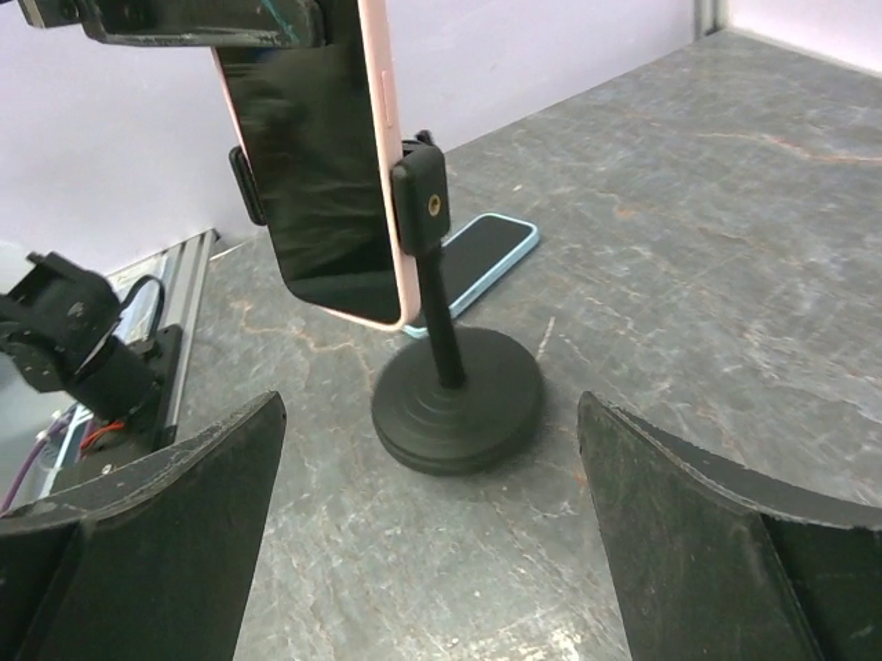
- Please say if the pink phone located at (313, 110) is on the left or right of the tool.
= left
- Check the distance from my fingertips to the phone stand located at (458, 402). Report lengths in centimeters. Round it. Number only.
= 18
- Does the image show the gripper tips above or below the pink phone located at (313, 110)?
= below
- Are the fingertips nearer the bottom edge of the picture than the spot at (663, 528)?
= no
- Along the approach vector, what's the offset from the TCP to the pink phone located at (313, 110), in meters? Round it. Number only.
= 0.10
